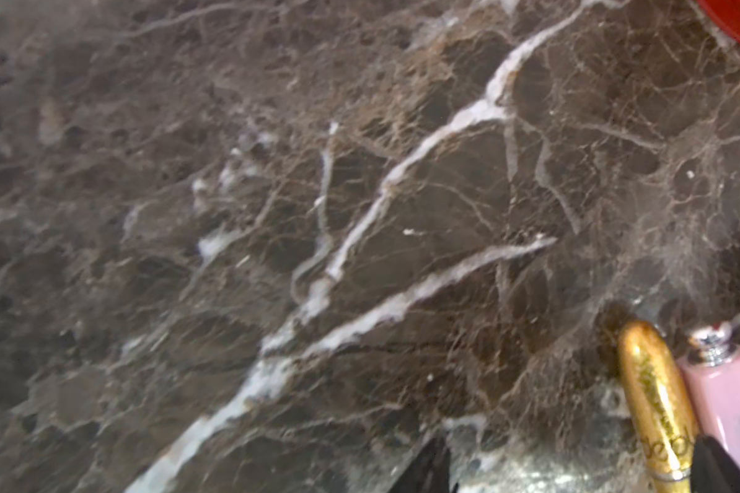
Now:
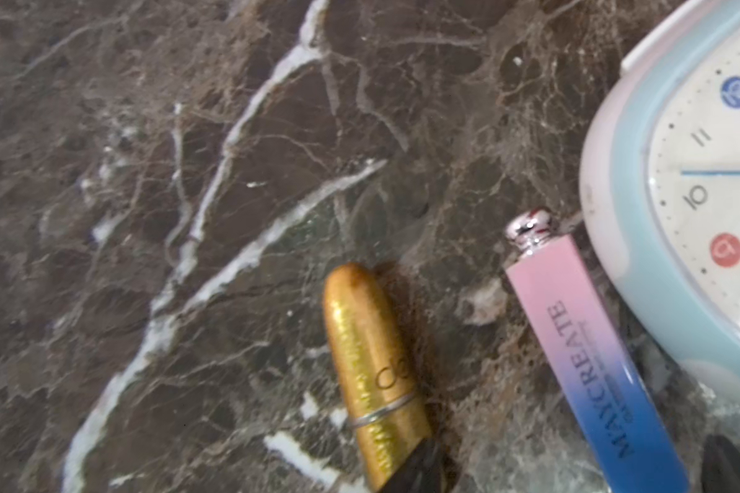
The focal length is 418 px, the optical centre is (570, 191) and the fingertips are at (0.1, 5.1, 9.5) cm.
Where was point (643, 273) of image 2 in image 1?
out of view
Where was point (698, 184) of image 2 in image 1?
out of view
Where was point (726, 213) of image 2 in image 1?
out of view
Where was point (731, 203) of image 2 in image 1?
out of view
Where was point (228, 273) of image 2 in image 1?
[365, 322]
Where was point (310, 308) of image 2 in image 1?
[453, 375]
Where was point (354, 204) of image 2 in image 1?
[517, 275]
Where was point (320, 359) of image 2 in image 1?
[457, 431]
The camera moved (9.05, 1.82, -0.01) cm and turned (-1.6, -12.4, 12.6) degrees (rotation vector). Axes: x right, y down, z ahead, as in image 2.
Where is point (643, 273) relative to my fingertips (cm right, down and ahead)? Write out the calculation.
Match in image 1: out of view, so can't triangulate
Depth ≈ 9.7 cm
Right of the camera = (x − centre x) × depth ÷ focal length = (643 − 570) × 9.7 ÷ 418 = 1.7 cm
Down from the camera = (y − centre y) × depth ÷ focal length = (273 − 191) × 9.7 ÷ 418 = 1.9 cm
Offset = (right, down, depth) − fingertips = (1.7, 1.9, 9.7) − (0.1, 5.1, 9.5) = (1.6, -3.2, 0.2) cm
Between the fingers? no
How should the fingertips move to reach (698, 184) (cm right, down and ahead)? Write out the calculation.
Match in image 1: out of view, so can't triangulate
Depth ≈ 10.3 cm
Right of the camera = (x − centre x) × depth ÷ focal length = (698 − 570) × 10.3 ÷ 418 = 3.2 cm
Down from the camera = (y − centre y) × depth ÷ focal length = (184 − 191) × 10.3 ÷ 418 = -0.2 cm
Offset = (right, down, depth) − fingertips = (3.2, -0.2, 10.3) − (0.1, 5.1, 9.5) = (3.1, -5.3, 0.8) cm
Between the fingers? no
